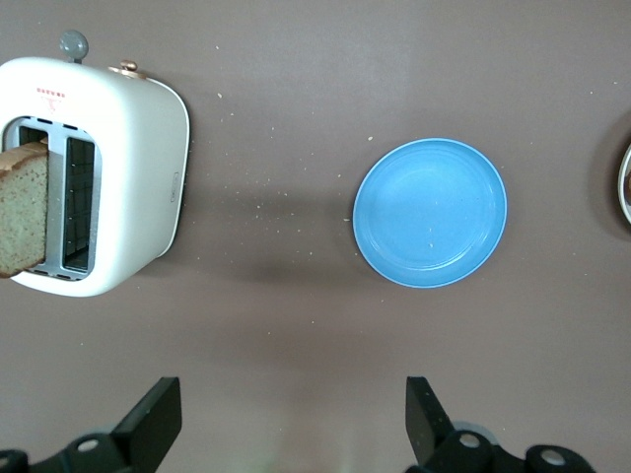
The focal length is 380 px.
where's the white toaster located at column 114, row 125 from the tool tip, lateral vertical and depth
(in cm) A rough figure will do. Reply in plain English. 17 centimeters left, 15 centimeters up and 18 centimeters forward from the fingertips.
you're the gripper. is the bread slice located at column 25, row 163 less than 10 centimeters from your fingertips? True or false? False.
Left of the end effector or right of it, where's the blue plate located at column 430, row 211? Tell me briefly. Right for the blue plate.
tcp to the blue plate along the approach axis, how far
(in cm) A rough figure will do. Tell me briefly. 35 centimeters ahead.
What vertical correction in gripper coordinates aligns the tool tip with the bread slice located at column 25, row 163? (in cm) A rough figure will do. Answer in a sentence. The TCP, moving up or down in the tool frame to center on the bread slice located at column 25, row 163, needs to go 11 centimeters up.
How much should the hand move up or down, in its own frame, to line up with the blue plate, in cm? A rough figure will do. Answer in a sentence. It's 7 centimeters up.
